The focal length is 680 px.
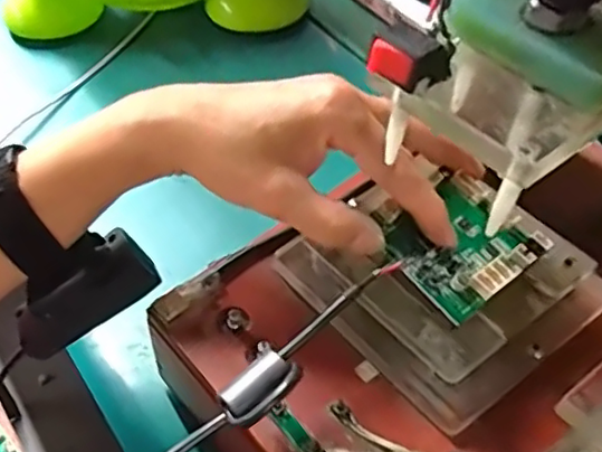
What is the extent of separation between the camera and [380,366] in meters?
0.301

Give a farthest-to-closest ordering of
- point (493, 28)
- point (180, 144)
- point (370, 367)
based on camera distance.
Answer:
point (370, 367)
point (180, 144)
point (493, 28)

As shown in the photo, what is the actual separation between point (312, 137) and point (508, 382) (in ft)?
0.430

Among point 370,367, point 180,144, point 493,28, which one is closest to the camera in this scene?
point 493,28

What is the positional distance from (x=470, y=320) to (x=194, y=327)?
0.118m

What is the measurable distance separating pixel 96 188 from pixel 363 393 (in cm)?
14.4

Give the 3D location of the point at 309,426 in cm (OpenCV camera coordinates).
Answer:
(0.3, 8.4, 28.2)

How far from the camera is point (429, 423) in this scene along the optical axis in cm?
28.8

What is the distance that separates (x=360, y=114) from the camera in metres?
0.270

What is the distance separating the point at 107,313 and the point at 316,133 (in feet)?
0.433

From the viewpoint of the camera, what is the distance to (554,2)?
0.737ft

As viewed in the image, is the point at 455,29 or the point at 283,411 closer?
the point at 455,29

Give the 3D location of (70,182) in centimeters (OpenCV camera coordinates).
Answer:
(-9.6, -1.8, 27.2)

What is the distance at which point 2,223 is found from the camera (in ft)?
0.885

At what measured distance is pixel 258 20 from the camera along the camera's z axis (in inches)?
23.18

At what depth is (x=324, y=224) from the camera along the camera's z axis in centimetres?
27.5

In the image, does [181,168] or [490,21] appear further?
[181,168]

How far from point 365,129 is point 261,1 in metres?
0.348

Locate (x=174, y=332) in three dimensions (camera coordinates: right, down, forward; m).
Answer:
(-0.059, 0.049, 0.306)

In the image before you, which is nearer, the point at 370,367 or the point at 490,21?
the point at 490,21

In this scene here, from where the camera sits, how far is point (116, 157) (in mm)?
272

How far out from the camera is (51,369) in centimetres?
116.8

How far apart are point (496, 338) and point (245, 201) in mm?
115
